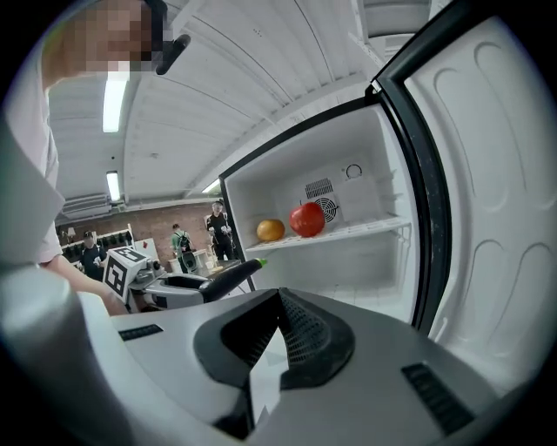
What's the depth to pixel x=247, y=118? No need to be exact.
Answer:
approx. 1.9 m
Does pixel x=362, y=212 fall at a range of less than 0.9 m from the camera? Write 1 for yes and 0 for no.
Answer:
1
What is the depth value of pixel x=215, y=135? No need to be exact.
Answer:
approx. 2.0 m
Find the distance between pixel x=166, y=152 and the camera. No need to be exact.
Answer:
approx. 1.9 m
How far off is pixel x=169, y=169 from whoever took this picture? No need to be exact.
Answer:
approx. 2.4 m
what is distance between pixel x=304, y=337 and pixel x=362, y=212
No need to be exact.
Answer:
approx. 0.4 m
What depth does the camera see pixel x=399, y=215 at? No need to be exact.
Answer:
approx. 0.2 m
